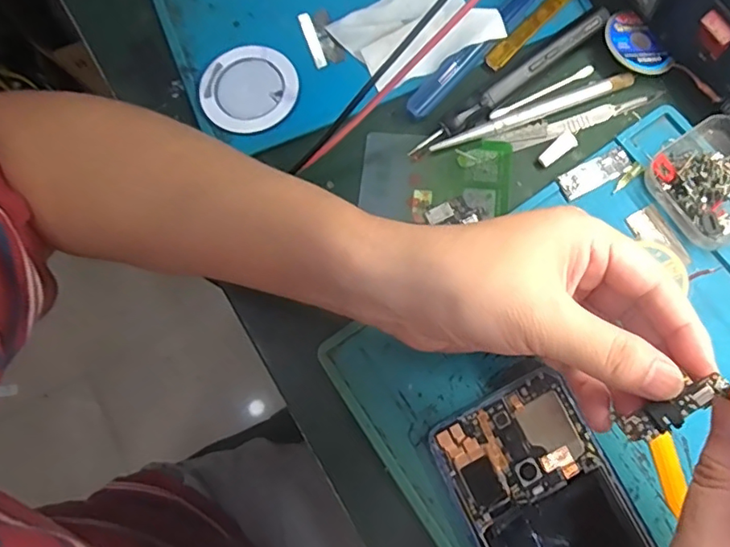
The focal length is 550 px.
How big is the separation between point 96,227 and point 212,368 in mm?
890

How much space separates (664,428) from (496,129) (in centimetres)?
18.6

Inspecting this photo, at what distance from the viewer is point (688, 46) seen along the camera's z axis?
276 mm

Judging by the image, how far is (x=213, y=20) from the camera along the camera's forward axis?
359mm

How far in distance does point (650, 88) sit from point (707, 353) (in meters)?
0.18

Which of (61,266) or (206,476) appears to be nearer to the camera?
(206,476)

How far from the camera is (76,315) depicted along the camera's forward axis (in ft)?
3.63

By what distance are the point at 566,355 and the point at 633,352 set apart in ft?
0.09

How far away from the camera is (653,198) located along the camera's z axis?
28.2 centimetres

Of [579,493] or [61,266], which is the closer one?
[579,493]

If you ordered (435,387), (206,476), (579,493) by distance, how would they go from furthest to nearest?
(206,476) → (435,387) → (579,493)

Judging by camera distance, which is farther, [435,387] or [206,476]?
[206,476]

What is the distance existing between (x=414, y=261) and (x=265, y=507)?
361 mm

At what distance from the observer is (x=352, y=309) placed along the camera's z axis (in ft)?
0.78

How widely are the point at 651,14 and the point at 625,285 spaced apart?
17.6cm

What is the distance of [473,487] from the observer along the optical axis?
261 millimetres

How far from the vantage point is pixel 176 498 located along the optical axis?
49.8cm

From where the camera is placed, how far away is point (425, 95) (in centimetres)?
31.6

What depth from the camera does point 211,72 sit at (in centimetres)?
34.6

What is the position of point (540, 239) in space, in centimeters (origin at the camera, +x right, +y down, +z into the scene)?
(7.0, -1.4, 20.7)

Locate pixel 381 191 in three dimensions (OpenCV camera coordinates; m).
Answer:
(0.012, -0.047, 0.317)

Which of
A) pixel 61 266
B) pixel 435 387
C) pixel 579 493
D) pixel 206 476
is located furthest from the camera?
pixel 61 266

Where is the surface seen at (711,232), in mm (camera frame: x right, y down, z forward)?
(186, -22, 266)
